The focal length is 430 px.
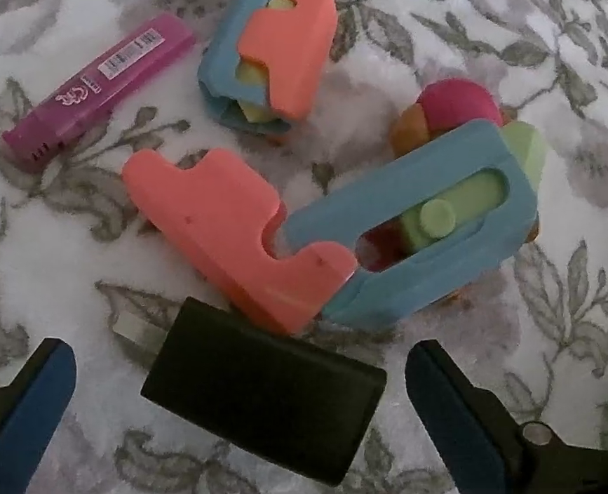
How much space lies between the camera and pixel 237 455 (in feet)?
0.40

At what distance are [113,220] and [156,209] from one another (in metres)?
0.02

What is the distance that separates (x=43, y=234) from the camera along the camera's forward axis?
122mm

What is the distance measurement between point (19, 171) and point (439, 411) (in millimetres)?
150

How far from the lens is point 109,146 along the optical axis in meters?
0.13

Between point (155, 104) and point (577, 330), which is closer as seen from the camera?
point (155, 104)

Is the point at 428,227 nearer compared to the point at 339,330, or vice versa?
the point at 428,227

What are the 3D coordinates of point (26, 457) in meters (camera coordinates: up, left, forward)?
(-0.048, 0.058, 0.072)

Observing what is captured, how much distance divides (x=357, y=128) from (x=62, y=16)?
0.416 ft

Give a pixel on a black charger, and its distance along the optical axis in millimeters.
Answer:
(264, 392), 92 millimeters

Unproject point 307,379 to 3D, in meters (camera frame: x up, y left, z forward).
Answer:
(-0.030, -0.001, 0.094)

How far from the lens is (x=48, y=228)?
0.401 ft

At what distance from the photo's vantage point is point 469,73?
7.11 inches

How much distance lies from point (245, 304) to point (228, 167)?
1.49 inches

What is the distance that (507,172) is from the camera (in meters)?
0.11

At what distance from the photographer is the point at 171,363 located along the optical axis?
90 mm

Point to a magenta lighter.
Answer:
(99, 87)

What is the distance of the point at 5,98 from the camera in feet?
0.42

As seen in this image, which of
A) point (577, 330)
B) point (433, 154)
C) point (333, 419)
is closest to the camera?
point (333, 419)
